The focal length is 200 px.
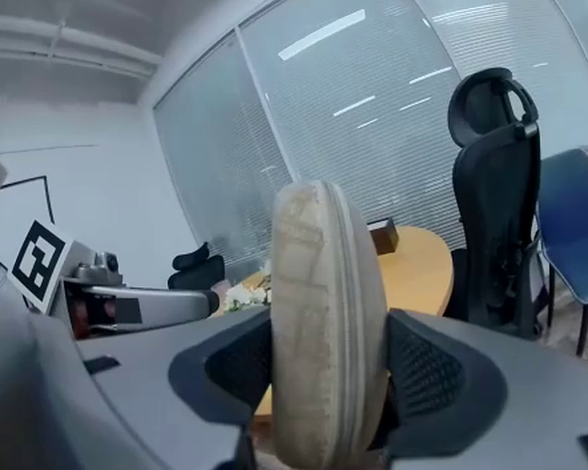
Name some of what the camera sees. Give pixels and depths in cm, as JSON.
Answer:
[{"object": "case", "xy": [319, 268], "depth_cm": 7.8}]

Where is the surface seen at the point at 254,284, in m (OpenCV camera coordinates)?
(-0.180, 0.223, 0.922)

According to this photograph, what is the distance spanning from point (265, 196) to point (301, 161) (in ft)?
1.099

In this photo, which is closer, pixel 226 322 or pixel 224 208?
pixel 226 322

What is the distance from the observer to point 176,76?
1312 millimetres

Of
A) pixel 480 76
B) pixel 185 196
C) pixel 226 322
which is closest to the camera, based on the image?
pixel 226 322

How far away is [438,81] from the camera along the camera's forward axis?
0.662 meters

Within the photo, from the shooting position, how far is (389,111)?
32.56 inches

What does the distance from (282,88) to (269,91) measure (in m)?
0.092

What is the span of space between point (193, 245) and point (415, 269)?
5.662ft

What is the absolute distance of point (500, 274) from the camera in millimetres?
390

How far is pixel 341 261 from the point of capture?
0.078 metres

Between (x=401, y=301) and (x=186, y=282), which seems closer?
(x=401, y=301)

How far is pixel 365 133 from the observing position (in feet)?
3.018

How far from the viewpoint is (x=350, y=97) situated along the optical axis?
88.5cm

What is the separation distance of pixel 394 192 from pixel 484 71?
0.755 meters

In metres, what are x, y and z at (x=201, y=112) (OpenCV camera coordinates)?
(-0.728, -0.883, 1.316)

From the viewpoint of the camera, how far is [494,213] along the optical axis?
0.319 meters
